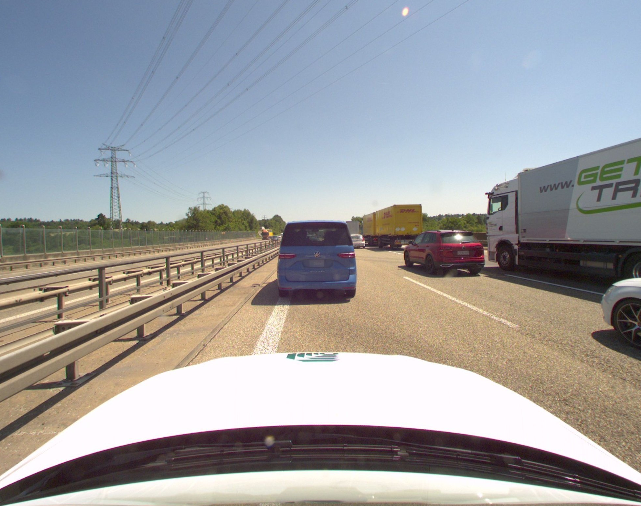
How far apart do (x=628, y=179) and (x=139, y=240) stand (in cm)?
4879

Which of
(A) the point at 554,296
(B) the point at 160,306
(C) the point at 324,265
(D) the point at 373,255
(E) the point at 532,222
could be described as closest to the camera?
(B) the point at 160,306

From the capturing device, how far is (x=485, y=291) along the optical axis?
8.35 m

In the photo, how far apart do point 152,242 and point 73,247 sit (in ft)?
52.5

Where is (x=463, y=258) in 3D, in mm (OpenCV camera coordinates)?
(4871, 154, 11146)

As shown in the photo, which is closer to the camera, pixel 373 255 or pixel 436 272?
pixel 436 272

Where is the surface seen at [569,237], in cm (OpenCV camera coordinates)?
(728, -47, 966)

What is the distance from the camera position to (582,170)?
911 cm

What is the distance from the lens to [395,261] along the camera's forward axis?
17686 mm

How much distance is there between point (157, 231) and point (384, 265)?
44930mm

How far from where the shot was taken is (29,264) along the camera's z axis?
1255 cm

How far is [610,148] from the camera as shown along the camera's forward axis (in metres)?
8.28

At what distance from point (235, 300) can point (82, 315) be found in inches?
114

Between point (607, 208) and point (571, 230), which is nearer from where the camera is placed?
point (607, 208)

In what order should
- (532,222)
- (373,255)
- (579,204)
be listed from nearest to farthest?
(579,204), (532,222), (373,255)

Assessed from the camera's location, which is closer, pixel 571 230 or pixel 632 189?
pixel 632 189

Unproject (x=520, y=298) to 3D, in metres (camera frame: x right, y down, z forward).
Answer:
(4.48, 1.00, 7.45)

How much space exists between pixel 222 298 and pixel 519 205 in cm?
1073

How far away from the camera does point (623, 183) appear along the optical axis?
805cm

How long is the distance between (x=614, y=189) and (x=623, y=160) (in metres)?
0.73

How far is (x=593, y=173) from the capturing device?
889cm

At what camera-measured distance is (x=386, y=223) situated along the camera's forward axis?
102 ft

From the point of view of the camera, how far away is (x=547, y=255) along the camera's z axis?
10.7 m
